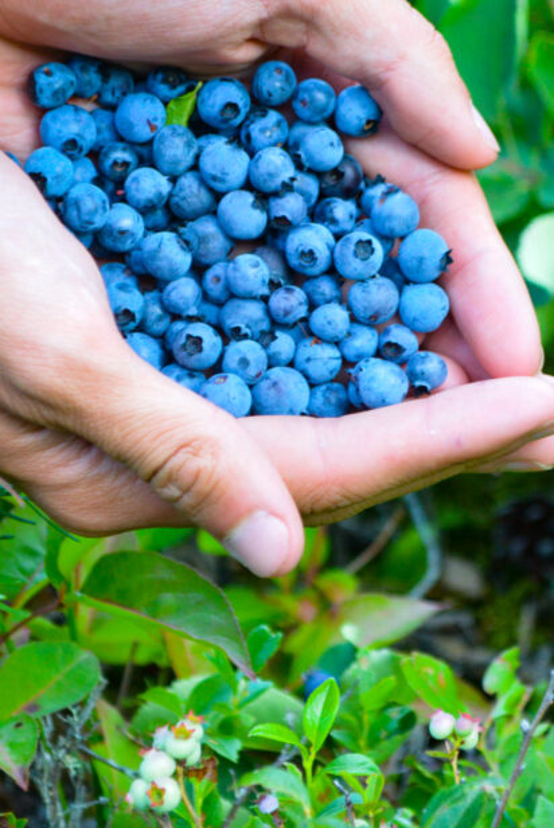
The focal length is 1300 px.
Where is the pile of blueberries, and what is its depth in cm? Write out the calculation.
Position in the image: (246, 233)
Edges: (36, 71), (436, 386)
Apparent span = sqrt((436 - 36)^2 + (386 - 71)^2) = 509 px
Real span ≈ 12.1 cm
Depth = focal length * real span / apparent span = 1300 * 12.1 / 509 = 30.9 cm
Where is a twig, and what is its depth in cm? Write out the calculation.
Position in the image: (428, 543)
Edges: (417, 495), (426, 593)
Apparent span = sqrt((426 - 417)^2 + (593 - 495)^2) = 98 px
Real span ≈ 3.1 cm
Depth = focal length * real span / apparent span = 1300 * 3.1 / 98 = 41.1 cm
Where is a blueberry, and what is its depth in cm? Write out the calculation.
Position in the image: (281, 393)
Edges: (252, 395), (308, 390)
Apparent span = sqrt((308 - 252)^2 + (395 - 390)^2) = 56 px
Real span ≈ 1.3 cm
Depth = focal length * real span / apparent span = 1300 * 1.3 / 56 = 30.2 cm
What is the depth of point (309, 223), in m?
0.313
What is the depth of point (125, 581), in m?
0.258
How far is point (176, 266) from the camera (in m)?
0.304
